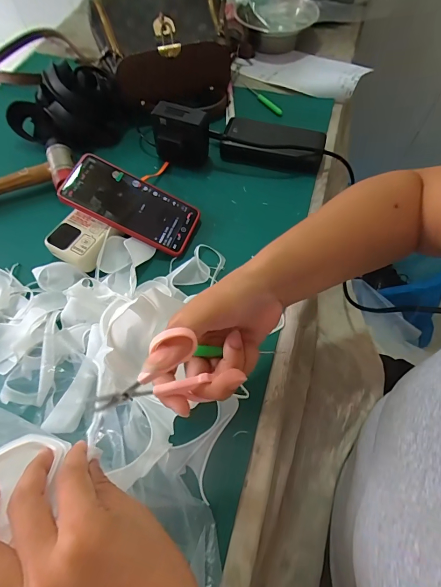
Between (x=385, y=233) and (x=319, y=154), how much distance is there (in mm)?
218

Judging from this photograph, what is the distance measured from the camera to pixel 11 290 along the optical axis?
1.351 feet

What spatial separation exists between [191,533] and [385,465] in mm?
168

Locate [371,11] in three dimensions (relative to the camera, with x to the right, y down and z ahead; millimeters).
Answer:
(277, -519, 610)

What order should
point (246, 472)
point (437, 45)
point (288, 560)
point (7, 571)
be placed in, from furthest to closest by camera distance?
point (437, 45), point (288, 560), point (246, 472), point (7, 571)

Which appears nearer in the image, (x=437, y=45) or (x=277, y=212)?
(x=277, y=212)

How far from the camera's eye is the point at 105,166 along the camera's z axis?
43.7cm

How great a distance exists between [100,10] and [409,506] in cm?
77.0

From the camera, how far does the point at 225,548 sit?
281 mm

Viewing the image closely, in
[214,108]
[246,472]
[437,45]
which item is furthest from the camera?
[437,45]

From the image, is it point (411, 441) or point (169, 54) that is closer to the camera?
point (411, 441)

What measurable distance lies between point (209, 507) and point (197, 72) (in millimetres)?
592

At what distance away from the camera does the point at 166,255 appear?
432 millimetres

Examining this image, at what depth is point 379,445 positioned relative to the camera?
0.840 ft

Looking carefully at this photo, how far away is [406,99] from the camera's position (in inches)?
34.81

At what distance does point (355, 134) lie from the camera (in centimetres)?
99.3

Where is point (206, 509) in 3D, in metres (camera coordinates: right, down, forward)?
(-0.012, 0.192, 0.294)

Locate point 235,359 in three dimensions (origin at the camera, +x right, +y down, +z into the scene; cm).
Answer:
(1.2, 5.0, 25.4)

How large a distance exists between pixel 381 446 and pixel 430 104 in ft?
3.45

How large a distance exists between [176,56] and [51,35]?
41.1 centimetres

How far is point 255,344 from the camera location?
0.27m

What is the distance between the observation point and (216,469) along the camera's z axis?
1.036ft

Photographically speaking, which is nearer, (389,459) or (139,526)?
(139,526)
